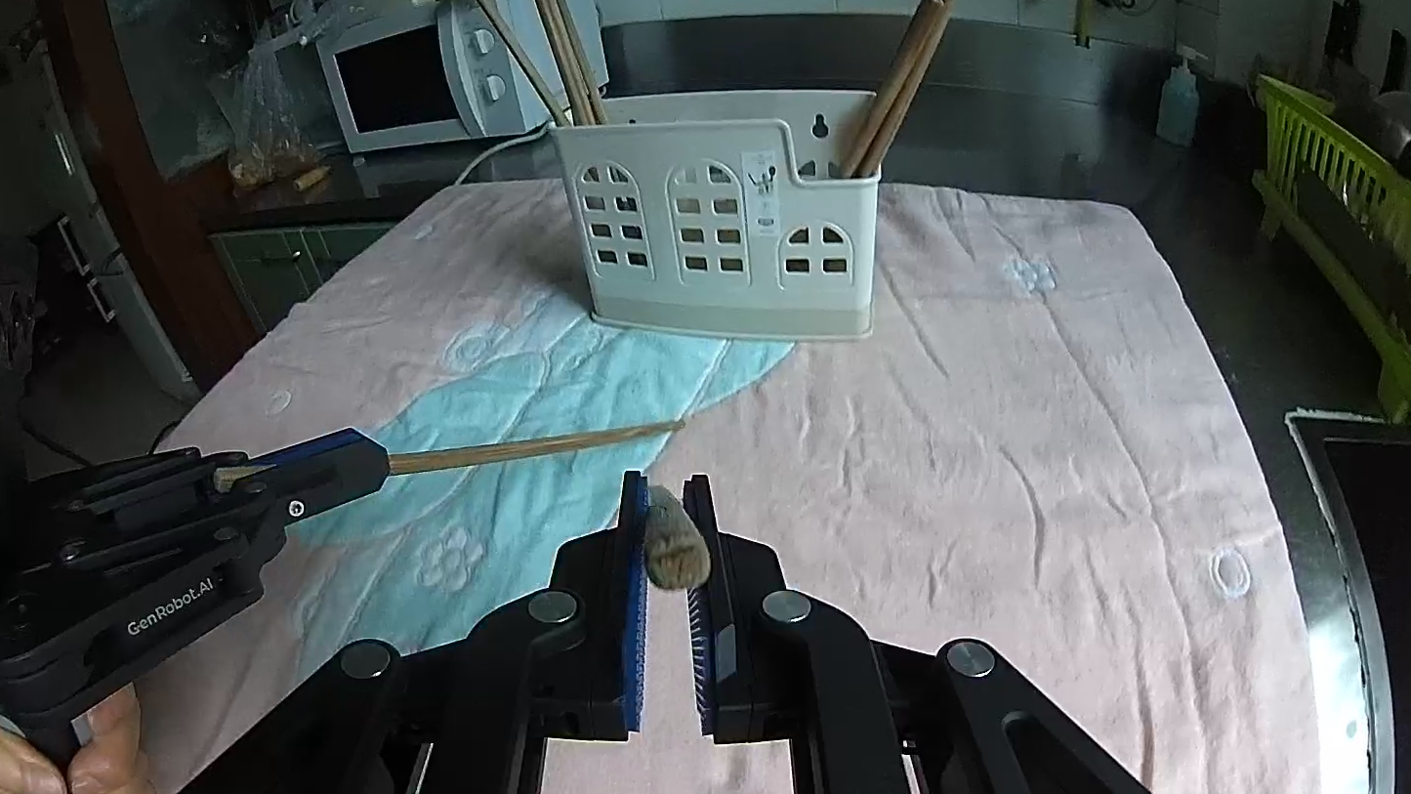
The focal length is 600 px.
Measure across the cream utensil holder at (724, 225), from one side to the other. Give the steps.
Actual span ≈ 15.8 cm
Edge pixels: (715, 92), (715, 335)
Span in the image = 335 − 92 = 243 px
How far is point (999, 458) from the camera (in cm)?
27.4
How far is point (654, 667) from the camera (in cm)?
22.4
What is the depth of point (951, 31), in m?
0.854
